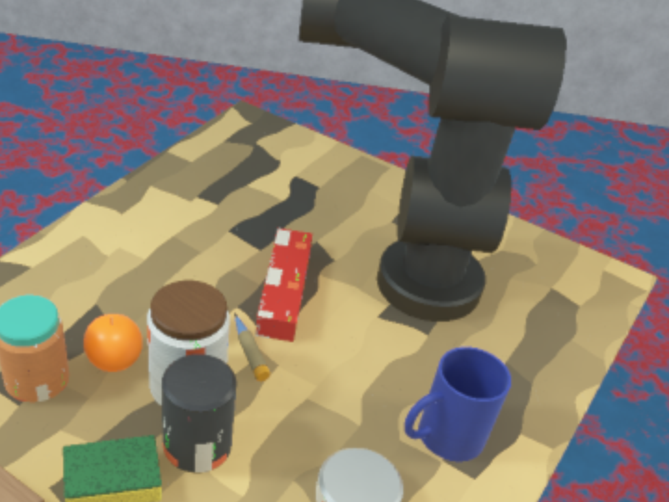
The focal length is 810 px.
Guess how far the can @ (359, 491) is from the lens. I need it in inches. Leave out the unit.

31.4

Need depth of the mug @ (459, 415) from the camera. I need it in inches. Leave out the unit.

33.1

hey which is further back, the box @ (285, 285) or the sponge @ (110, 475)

box

